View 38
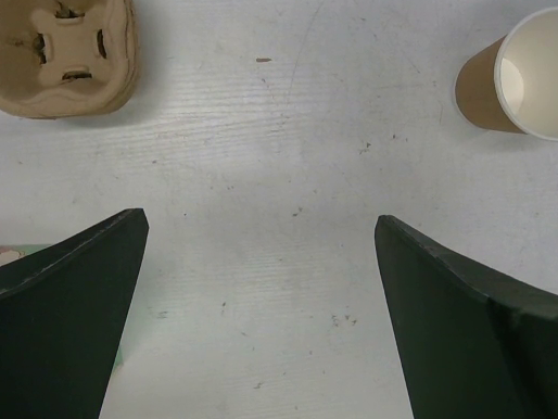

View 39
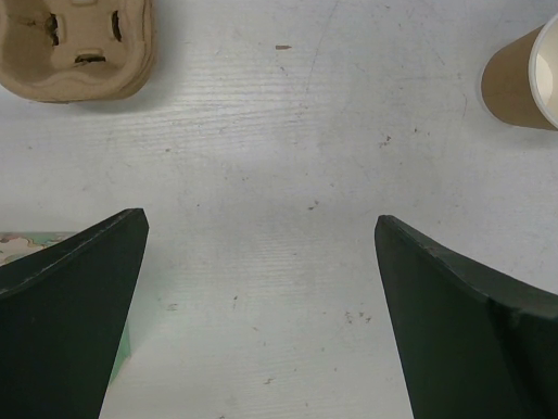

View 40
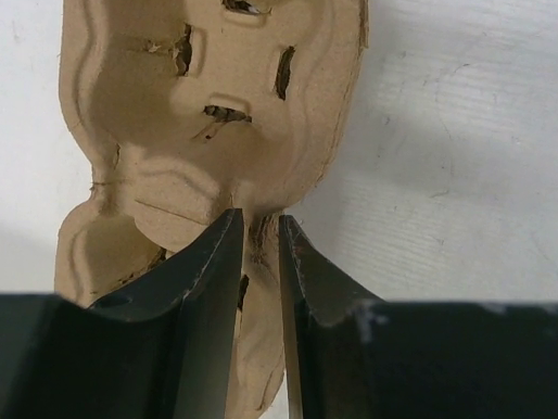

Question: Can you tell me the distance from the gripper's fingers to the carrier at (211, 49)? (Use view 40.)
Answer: 7.8 cm

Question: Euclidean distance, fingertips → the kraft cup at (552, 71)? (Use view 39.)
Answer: 32.3 cm

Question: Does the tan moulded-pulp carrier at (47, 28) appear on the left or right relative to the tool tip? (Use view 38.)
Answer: Left

